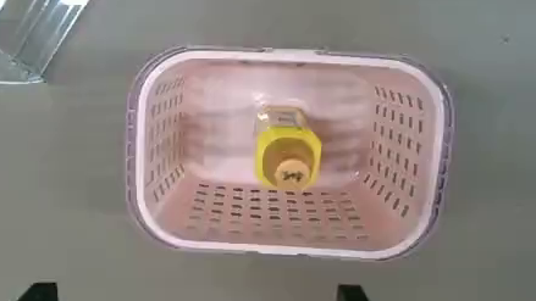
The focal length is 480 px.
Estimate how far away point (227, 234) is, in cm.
48.7
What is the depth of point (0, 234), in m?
0.661
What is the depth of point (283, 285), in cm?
65.9
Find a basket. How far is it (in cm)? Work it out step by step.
Pixel: (153, 205)
Edges: (126, 142), (448, 161)
Apparent span = sqrt((448 - 126)^2 + (161 - 142)^2) = 323 px
Actual span ≈ 30.0 cm
Distance from the camera = focal length * actual span / apparent span = 480 * 30.0 / 323 = 44.6 cm
